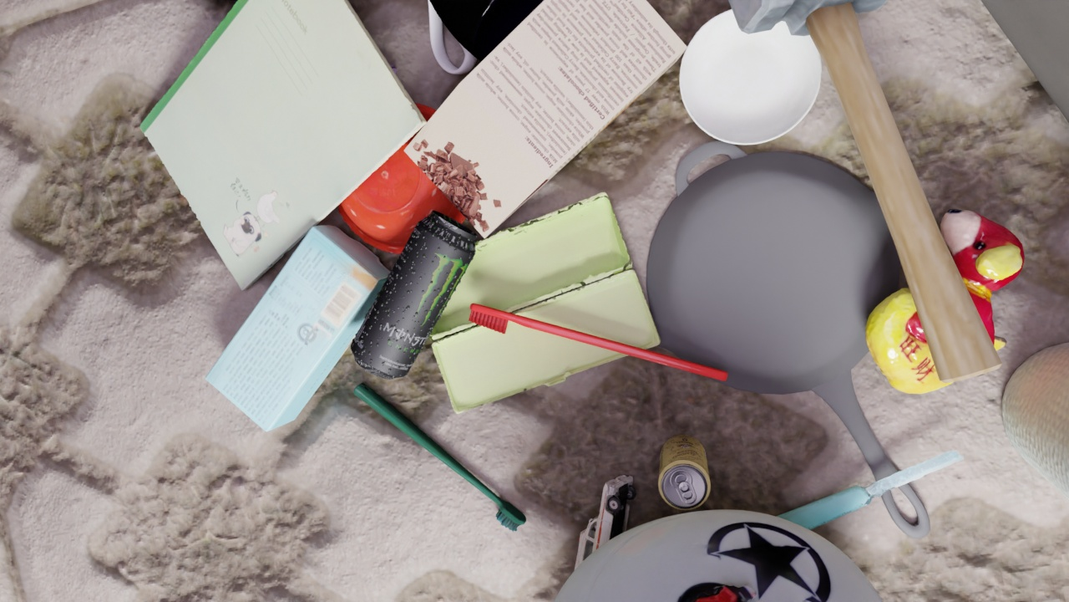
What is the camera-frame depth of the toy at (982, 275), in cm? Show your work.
Opposite edges: (1010, 230), (894, 387)
Actual size across the line of sight ≈ 14.2 cm
Size in the image = sqrt((1010 - 894)^2 + (387 - 230)^2) = 195 px
Focal length ≈ 770 px
Depth = focal length * actual size / size in the image = 770 * 14.2 / 195 = 56.1 cm
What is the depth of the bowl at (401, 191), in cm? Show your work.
Opposite edges: (358, 237), (432, 181)
Actual size across the line of sight ≈ 7.7 cm
Size in the image = sqrt((432 - 358)^2 + (237 - 181)^2) = 93 px
Depth = focal length * actual size / size in the image = 770 * 7.7 / 93 = 63.8 cm
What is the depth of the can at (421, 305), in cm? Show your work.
Opposite edges: (455, 221), (371, 373)
Actual size across the line of sight ≈ 14.1 cm
Size in the image = sqrt((455 - 371)^2 + (373 - 221)^2) = 174 px
Depth = focal length * actual size / size in the image = 770 * 14.1 / 174 = 62.4 cm
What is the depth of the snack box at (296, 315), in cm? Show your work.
Opposite edges: (361, 244), (243, 412)
Actual size across the line of sight ≈ 17.9 cm
Size in the image = sqrt((361 - 243)^2 + (412 - 244)^2) = 205 px
Depth = focal length * actual size / size in the image = 770 * 17.9 / 205 = 67.2 cm
